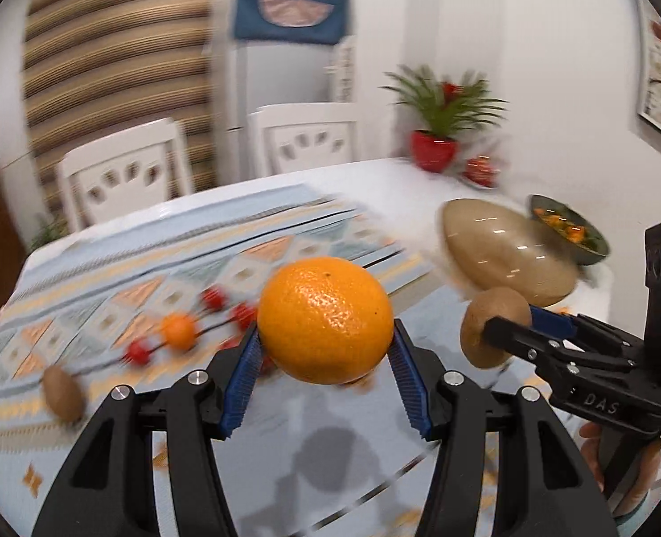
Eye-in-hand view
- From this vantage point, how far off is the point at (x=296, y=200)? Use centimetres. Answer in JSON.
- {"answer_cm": 53.2}
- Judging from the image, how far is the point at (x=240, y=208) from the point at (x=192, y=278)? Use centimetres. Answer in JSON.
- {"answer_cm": 20.8}
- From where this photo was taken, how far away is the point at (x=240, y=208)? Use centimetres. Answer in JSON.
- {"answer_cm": 49.9}
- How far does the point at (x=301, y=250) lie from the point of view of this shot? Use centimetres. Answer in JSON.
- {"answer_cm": 39.7}
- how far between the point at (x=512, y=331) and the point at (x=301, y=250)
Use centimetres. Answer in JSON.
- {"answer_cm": 31.0}
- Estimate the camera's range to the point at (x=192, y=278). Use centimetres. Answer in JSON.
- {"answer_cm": 33.6}
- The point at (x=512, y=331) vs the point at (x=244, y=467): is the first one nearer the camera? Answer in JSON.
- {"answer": true}
